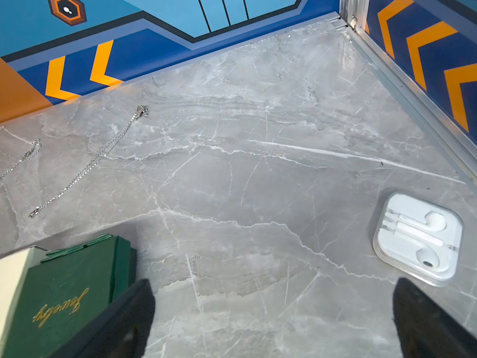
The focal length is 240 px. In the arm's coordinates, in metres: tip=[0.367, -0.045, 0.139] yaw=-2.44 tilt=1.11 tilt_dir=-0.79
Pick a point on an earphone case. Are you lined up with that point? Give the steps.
Earphone case: at (418, 238)
Going straight down, the gripper lands at: (299, 321)
Offset right in the image ≈ 0.105 m
Offset up in the image ≈ 0.053 m
Image right, in the arm's axes = (cos(yaw), sin(yaw)) = (cos(-2.44), sin(-2.44)) = (-0.764, -0.645)
Image up, in the arm's axes = (-sin(yaw), cos(yaw)) = (0.645, -0.764)
Move = offset right × image right + offset up × image up = 0.105 × (-0.764, -0.645) + 0.053 × (0.645, -0.764) = (-0.046, -0.108) m
Target = tip + move = (0.367, -0.045) + (-0.046, -0.108) = (0.321, -0.153) m
Length of the move = √((-0.046)² + (-0.108)²) = 0.117 m
Lined up (within 0.02 m)? 0.117 ≥ 0.02, so no
